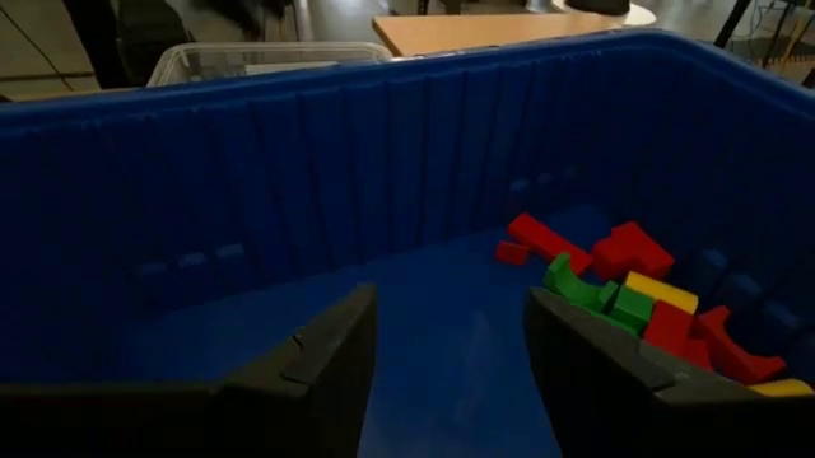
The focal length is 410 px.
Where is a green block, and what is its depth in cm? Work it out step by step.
Position in the image: (632, 309)
Edge pixels: (615, 302), (649, 317)
Span in the image = √((649 − 615)² + (317 − 302)²) = 37 px
True span ≈ 3.1 cm
Depth = focal length × true span ÷ span in the image = 410 × 3.1 ÷ 37 = 34.4 cm
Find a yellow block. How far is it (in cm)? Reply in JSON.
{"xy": [683, 299], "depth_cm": 37.1}
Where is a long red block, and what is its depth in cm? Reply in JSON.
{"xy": [751, 369], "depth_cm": 32.5}
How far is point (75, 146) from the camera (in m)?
0.257
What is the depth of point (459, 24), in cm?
110.0
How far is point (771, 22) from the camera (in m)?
3.054
